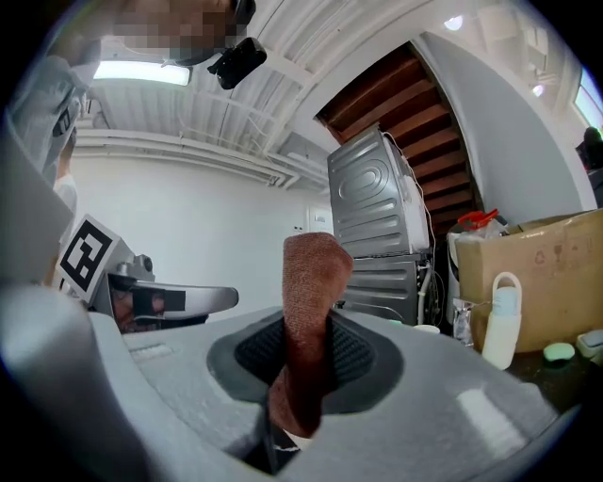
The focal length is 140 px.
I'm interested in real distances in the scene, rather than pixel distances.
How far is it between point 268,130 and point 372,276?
207.3 centimetres

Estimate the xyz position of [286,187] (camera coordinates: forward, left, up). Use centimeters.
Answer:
(253.7, 32.0, 88.0)

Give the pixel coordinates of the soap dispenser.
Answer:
(501, 324)

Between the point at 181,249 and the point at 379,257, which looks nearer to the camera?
the point at 379,257

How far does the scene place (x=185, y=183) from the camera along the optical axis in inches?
62.46

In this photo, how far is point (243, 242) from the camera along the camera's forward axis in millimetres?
1991

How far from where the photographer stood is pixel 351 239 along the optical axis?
0.848m

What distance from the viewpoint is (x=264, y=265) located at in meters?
2.120

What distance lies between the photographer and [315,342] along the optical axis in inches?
3.07

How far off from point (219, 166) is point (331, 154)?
1631 millimetres

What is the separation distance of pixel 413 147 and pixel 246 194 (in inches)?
92.52

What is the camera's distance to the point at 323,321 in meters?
0.083

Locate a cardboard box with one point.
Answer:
[547, 274]

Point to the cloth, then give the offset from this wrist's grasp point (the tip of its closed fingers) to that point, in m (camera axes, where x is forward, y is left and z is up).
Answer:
[310,281], offset (-0.017, -0.011, 0.023)

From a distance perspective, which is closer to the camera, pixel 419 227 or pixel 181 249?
pixel 419 227

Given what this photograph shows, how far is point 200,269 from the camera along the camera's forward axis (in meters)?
1.578

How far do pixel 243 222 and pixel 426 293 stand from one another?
217.3cm

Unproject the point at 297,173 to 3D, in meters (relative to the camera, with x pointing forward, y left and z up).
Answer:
(2.175, 0.112, 0.993)

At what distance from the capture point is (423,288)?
0.519 metres

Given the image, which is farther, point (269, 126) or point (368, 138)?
point (269, 126)
